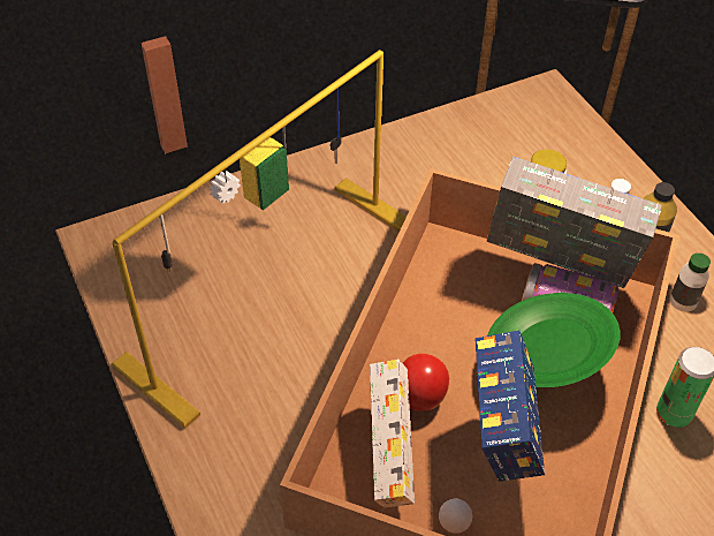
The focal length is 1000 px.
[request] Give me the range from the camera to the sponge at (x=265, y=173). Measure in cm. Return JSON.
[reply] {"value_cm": 138}
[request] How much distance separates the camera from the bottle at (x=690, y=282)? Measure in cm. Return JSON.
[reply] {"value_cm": 152}
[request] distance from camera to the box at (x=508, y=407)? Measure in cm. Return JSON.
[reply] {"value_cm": 124}
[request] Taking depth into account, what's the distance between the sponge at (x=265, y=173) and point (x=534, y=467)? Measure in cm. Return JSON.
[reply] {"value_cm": 53}
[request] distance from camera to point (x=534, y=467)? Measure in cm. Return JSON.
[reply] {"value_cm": 126}
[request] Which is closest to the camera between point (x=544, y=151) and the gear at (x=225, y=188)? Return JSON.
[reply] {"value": "gear at (x=225, y=188)"}
